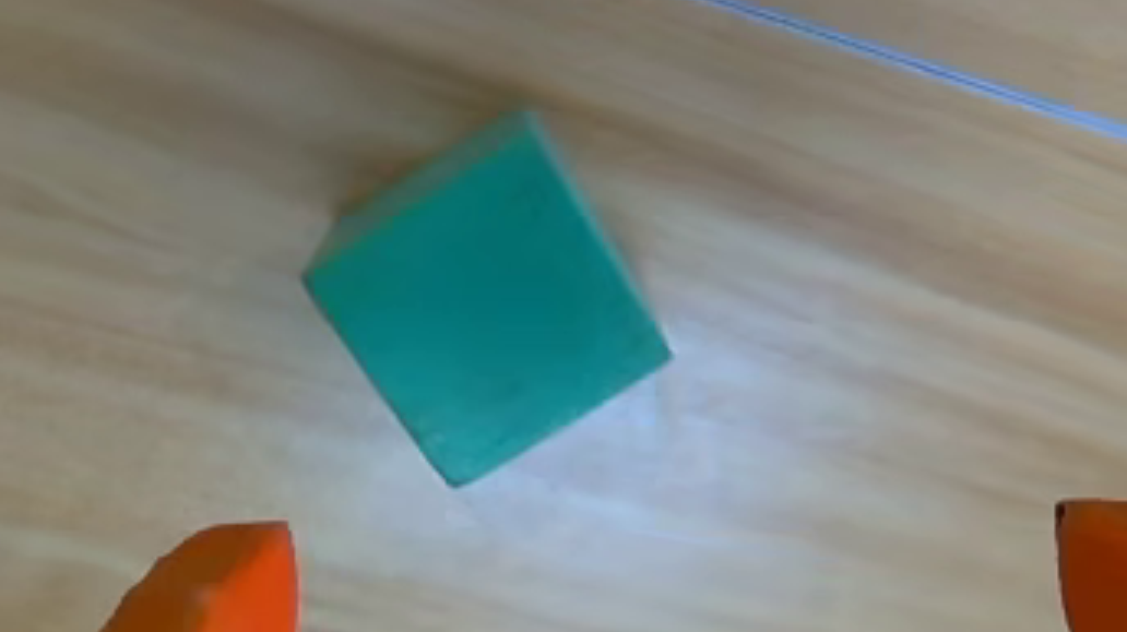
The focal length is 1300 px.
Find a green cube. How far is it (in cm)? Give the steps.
Pixel: (476, 289)
Opposite edges: (367, 373), (601, 230)
Span in the image = sqrt((601 - 367)^2 + (373 - 230)^2) = 274 px
Actual span ≈ 4.0 cm
Depth = focal length * actual span / span in the image = 1300 * 4.0 / 274 = 19.0 cm
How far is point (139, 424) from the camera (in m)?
0.233
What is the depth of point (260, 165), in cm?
21.7
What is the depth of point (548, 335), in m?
0.190
